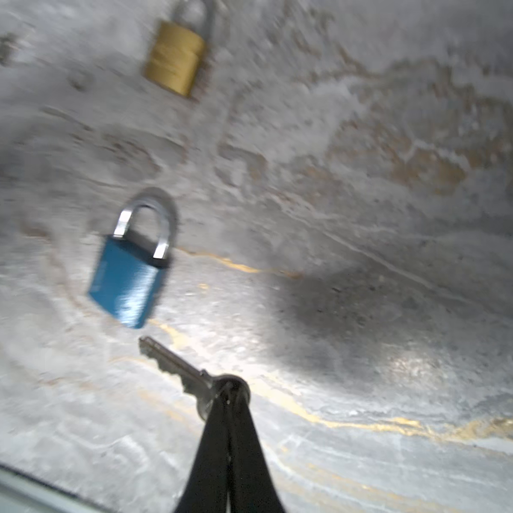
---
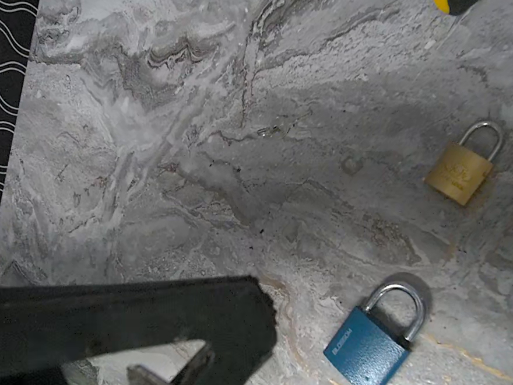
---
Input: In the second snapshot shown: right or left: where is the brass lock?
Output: right
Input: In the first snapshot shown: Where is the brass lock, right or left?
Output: left
